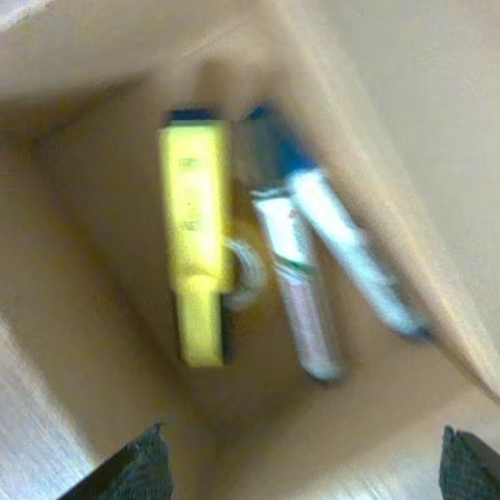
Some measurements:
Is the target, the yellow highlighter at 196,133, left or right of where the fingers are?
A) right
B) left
B)
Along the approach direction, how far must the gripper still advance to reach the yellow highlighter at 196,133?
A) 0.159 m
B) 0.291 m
A)
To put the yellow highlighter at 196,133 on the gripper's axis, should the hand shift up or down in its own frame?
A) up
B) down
A)
